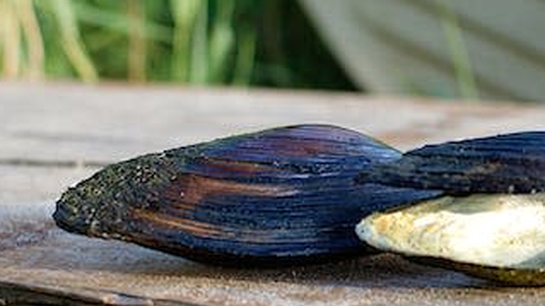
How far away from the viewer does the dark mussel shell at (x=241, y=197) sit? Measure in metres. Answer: 0.415
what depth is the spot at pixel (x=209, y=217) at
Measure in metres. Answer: 0.410
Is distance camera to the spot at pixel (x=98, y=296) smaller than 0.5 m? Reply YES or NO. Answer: YES.
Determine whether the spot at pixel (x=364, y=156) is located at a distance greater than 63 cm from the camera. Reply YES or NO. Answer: NO.
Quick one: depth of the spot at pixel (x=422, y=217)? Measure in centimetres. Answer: 40.9
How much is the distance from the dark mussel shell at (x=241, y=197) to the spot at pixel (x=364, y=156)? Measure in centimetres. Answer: 2.9
